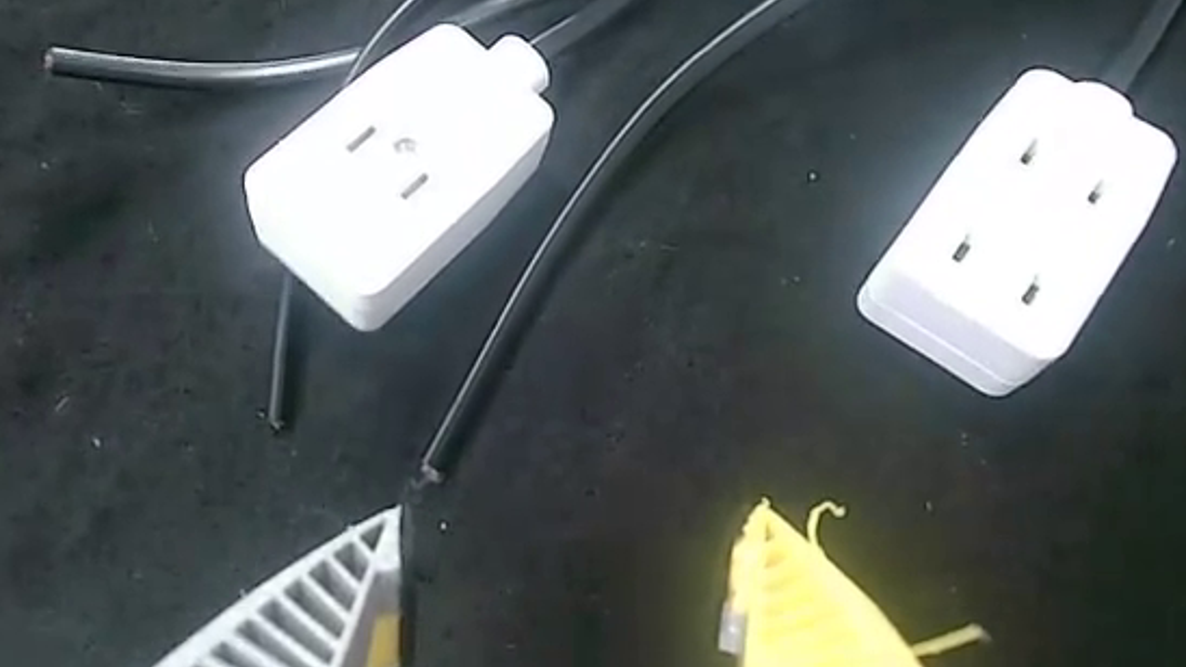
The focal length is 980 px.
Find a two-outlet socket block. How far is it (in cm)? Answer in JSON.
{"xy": [1020, 226], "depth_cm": 15.0}
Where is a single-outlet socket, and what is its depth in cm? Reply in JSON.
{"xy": [399, 172], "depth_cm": 16.2}
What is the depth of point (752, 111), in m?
0.181
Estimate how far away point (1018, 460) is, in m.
0.161
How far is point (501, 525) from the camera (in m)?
0.165
